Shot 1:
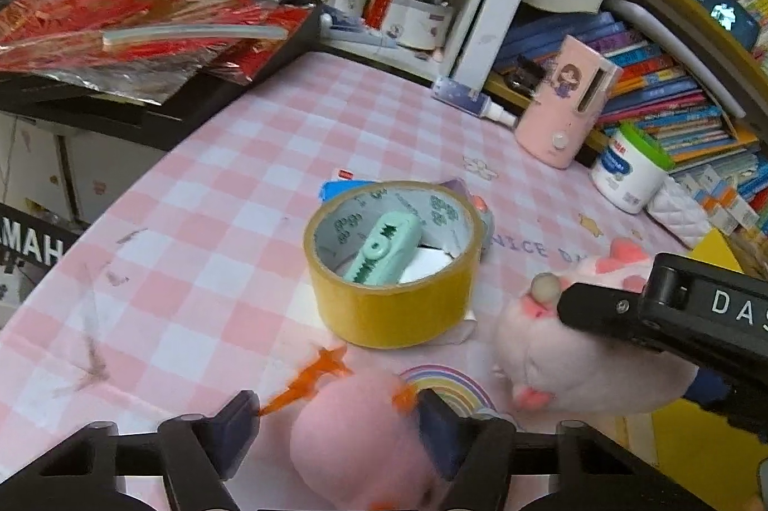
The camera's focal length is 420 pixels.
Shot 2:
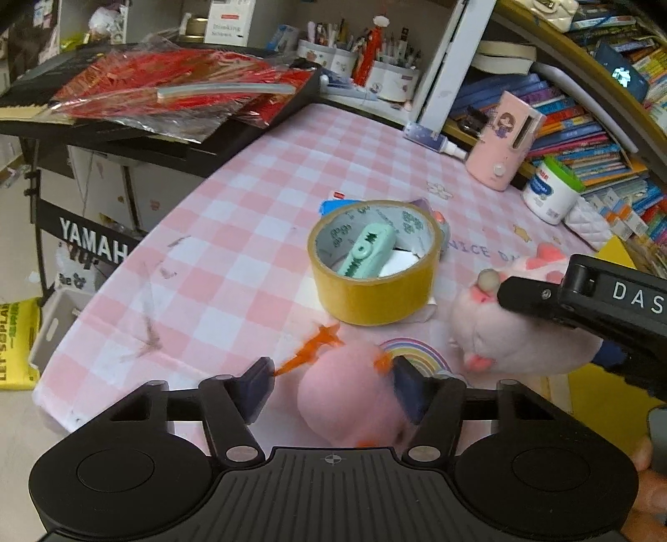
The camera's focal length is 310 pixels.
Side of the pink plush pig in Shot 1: right.
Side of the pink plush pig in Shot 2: right.
